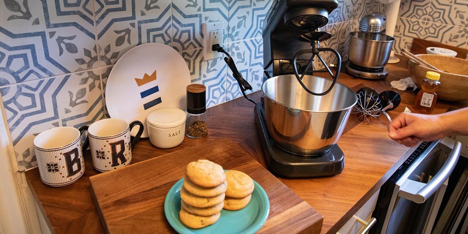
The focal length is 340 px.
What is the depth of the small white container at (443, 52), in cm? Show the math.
Edges: (425, 49), (457, 53)
Real size ≈ 15.1 cm
Apparent size = √((457 - 425)² + (53 - 49)²) = 32 px
Distance from the camera = focal length · real size / apparent size = 340 · 15.1 / 32 = 160.4 cm
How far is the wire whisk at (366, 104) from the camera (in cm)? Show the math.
Edges: (368, 87), (368, 122)
Real size ≈ 12.2 cm
Apparent size = 122 - 87 = 35 px
Distance from the camera = focal length · real size / apparent size = 340 · 12.2 / 35 = 118.5 cm
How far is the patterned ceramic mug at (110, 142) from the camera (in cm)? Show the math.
Edges: (87, 130), (143, 130)
Real size ≈ 13.6 cm
Apparent size = 143 - 87 = 56 px
Distance from the camera = focal length · real size / apparent size = 340 · 13.6 / 56 = 82.6 cm
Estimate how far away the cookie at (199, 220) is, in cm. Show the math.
Edges: (178, 216), (218, 219)
Real size ≈ 7.3 cm
Apparent size = √((218 - 178)² + (219 - 216)²) = 40 px
Distance from the camera = focal length · real size / apparent size = 340 · 7.3 / 40 = 62.0 cm
